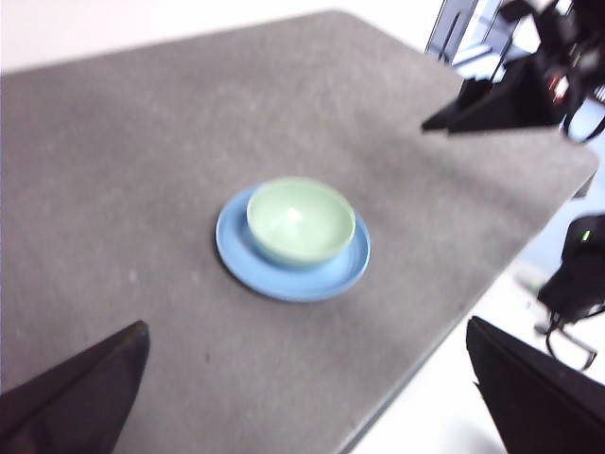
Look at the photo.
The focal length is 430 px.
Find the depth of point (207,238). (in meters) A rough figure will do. 0.55
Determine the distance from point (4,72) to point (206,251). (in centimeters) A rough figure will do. 50
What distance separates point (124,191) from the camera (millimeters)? 579
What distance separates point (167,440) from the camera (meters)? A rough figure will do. 0.39
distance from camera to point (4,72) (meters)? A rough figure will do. 0.70
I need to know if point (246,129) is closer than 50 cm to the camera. no
